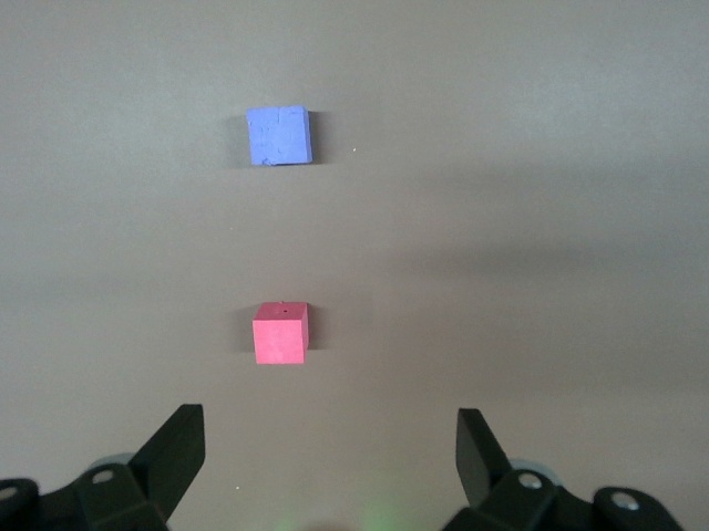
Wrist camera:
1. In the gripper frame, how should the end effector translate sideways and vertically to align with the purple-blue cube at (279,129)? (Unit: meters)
Left: 0.074 meters, up: 0.186 meters.
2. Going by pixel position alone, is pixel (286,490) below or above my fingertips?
Below.
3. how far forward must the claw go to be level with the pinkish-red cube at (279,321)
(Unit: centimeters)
35.5 centimeters.
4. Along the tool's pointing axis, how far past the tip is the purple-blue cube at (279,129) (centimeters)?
31.3 centimeters.
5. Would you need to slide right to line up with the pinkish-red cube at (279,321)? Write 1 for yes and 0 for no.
0
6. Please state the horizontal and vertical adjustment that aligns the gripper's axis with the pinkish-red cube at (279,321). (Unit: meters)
Left: 0.085 meters, down: 0.031 meters.
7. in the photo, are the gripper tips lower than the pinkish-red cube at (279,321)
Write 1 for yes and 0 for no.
1.
